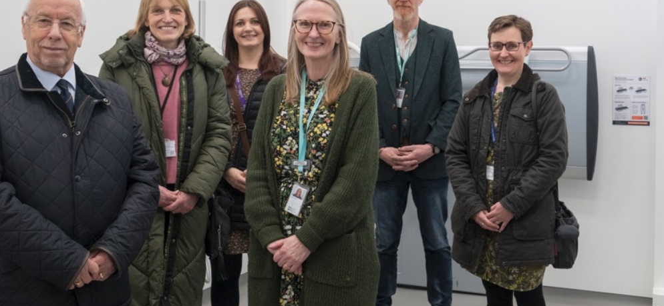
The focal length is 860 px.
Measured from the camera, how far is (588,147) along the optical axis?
475 cm

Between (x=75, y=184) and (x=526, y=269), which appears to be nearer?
(x=75, y=184)

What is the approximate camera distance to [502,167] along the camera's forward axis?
302cm

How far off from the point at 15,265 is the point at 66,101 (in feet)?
1.39

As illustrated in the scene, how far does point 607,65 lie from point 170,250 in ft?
10.0

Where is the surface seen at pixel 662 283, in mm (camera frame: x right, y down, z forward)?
(1728, 689, 4623)

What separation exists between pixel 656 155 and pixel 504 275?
197cm

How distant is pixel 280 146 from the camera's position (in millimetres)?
2406

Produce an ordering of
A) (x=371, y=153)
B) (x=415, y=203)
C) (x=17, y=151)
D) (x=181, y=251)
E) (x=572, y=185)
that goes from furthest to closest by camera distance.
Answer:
(x=572, y=185) > (x=415, y=203) > (x=181, y=251) > (x=371, y=153) > (x=17, y=151)

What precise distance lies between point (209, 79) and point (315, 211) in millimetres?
858

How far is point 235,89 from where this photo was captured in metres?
3.22

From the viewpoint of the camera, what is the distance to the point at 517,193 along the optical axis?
2.94 m

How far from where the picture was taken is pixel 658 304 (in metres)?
4.57

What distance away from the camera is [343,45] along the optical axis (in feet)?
7.95

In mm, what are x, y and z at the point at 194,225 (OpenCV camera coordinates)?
(-462, 245, 2866)

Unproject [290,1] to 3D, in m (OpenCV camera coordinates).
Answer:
(-0.28, -1.01, 5.75)

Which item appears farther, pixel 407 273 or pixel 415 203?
pixel 407 273

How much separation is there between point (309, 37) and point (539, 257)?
116cm

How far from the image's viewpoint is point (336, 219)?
2293 mm

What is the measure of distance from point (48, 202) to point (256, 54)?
1.41 meters

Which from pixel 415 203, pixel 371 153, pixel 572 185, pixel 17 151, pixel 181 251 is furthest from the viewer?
pixel 572 185

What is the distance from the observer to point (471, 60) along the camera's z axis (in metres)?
5.04

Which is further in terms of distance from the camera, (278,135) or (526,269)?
(526,269)
